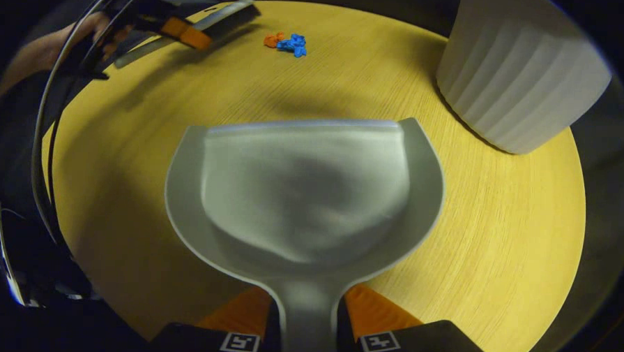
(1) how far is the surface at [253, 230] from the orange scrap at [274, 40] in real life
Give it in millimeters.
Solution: 284 mm.
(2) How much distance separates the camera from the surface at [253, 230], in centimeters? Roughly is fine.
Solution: 15 cm.
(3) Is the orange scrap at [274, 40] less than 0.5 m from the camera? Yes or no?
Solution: Yes.
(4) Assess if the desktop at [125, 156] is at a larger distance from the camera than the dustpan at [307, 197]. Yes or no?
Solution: Yes.
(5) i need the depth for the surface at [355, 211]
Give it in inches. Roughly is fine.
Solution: 6 in.
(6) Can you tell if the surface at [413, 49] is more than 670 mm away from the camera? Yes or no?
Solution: No.
